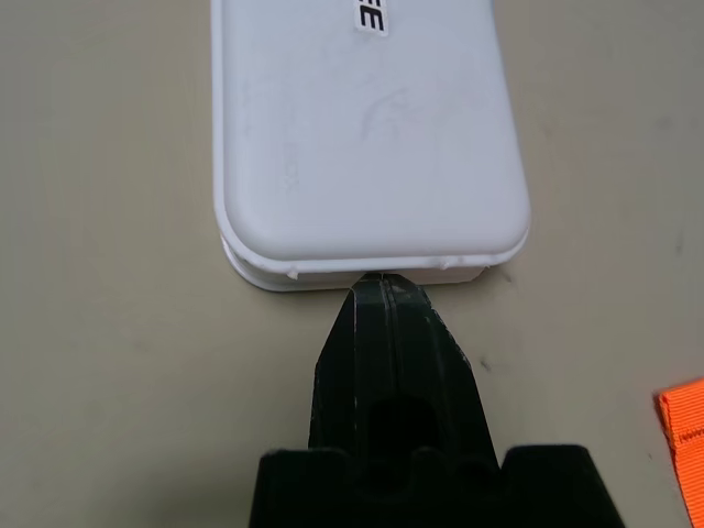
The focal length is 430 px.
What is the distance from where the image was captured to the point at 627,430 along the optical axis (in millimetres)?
129

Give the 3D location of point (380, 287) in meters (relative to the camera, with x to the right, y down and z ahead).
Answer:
(0.008, 0.006, 0.099)

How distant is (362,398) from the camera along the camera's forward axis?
0.240 feet

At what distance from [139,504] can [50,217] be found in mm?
73

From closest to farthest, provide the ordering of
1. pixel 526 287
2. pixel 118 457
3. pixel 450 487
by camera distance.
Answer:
pixel 450 487 → pixel 118 457 → pixel 526 287

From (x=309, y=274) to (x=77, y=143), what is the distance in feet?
0.25

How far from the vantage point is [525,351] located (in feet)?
0.42

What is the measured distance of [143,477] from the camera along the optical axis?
0.10 m

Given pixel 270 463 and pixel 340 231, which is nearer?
pixel 270 463

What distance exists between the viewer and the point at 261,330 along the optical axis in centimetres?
11.3

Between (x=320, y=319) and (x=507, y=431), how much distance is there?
6.1 centimetres

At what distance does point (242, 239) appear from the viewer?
0.321 ft

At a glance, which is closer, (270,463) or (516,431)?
(270,463)

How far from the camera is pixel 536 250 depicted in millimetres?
141

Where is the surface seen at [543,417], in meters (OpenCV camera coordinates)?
(0.058, 0.045, 0.124)

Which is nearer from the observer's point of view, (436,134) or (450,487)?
(450,487)

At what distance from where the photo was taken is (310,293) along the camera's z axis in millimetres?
119

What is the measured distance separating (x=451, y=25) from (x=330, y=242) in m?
0.07

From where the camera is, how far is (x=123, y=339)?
0.11 meters

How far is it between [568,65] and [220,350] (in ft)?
0.55

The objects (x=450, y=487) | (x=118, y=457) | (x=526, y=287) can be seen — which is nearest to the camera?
(x=450, y=487)

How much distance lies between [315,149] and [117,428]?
0.262 ft

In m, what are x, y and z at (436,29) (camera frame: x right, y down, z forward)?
(0.026, -0.065, 0.120)
